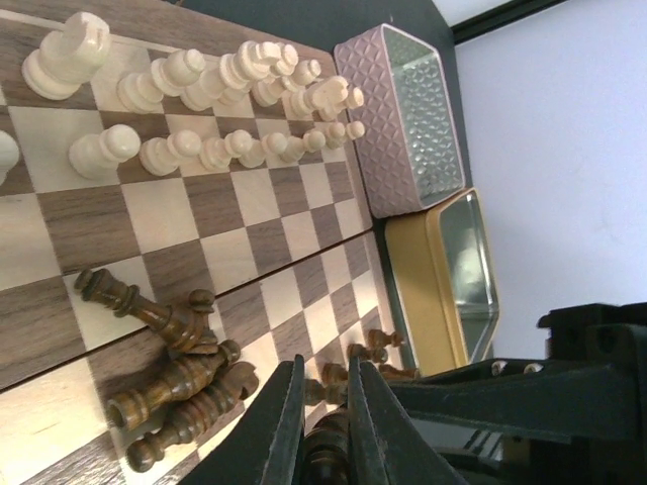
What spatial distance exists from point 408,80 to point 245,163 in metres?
0.361

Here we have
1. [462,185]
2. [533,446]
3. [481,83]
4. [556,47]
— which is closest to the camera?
[533,446]

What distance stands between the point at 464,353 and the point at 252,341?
0.262 meters

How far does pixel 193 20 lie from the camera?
20.1cm

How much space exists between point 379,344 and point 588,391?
20.0 centimetres

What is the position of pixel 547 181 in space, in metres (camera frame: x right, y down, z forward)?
(0.403, -0.116, 0.712)

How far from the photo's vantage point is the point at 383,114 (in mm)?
355

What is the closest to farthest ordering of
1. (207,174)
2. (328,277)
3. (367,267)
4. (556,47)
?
(207,174) → (328,277) → (367,267) → (556,47)

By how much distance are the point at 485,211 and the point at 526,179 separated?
0.300 ft

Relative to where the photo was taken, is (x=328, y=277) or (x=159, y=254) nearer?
(x=159, y=254)

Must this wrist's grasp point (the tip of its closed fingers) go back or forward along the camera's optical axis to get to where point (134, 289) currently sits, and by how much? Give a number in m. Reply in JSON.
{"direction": "forward", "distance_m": 0.051}

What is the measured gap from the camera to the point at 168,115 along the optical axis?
0.182 meters

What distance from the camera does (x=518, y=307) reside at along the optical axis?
727mm

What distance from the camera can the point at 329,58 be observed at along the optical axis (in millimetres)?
310

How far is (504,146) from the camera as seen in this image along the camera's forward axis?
75.5 centimetres

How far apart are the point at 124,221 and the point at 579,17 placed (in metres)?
0.855

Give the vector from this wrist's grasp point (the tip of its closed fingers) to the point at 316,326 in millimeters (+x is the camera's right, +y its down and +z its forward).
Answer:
(-6, 19, 156)

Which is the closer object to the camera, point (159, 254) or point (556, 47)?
point (159, 254)

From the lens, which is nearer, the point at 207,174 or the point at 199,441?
the point at 199,441

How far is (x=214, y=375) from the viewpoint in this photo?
6.85 inches

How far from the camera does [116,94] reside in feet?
0.533

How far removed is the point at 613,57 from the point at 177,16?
0.765m

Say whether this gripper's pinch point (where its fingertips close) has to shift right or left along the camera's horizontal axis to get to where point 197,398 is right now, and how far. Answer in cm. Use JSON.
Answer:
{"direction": "left", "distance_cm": 5.2}

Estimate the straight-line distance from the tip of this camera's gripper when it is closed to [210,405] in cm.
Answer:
8.4

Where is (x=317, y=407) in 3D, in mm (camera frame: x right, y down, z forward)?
(-4, 100, 242)

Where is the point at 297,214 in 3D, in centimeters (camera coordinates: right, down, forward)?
(-1.7, -1.9, 25.0)

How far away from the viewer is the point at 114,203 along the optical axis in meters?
0.156
